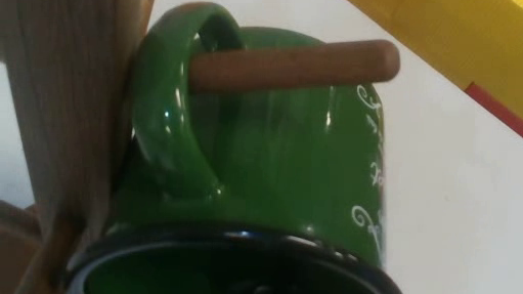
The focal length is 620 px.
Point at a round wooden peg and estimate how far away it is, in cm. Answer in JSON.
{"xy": [298, 65], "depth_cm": 13.4}
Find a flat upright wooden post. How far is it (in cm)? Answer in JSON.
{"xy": [60, 63], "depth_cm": 12.7}
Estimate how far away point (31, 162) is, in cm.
16.5
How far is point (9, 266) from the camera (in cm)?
35.1
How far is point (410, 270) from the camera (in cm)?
44.4
